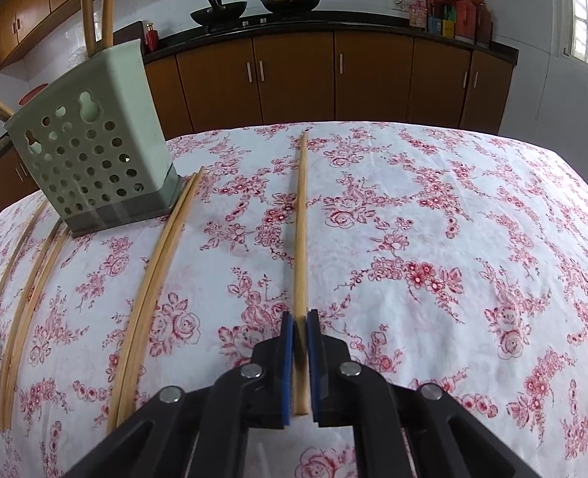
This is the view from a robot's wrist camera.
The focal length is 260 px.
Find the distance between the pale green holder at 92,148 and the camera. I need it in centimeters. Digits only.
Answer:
14.2
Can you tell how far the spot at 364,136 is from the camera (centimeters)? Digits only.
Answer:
27.2
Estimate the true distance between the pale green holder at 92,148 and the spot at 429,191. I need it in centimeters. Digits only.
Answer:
27.0
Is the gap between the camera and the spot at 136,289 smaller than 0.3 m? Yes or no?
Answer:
Yes
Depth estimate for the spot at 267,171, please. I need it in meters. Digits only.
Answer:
0.229
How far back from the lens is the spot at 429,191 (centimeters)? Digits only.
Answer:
20.0
